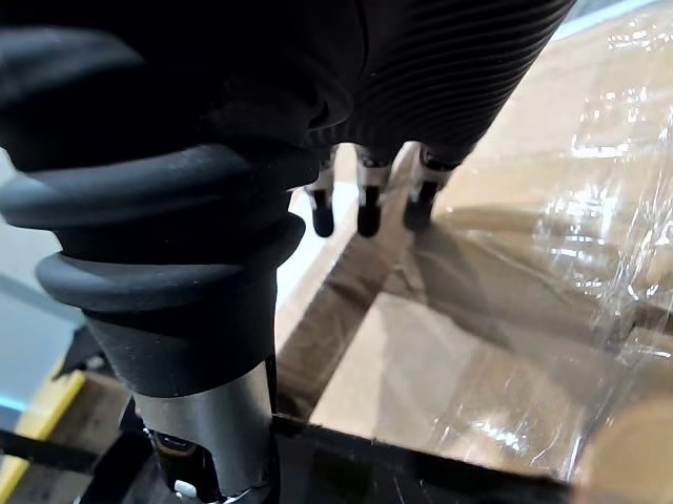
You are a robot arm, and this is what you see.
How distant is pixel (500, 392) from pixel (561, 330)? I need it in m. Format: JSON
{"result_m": 0.027}
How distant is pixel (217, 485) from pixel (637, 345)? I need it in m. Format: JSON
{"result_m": 0.116}
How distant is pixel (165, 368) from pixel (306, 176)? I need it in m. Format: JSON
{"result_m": 0.045}
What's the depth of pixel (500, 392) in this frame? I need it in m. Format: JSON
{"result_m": 0.104}
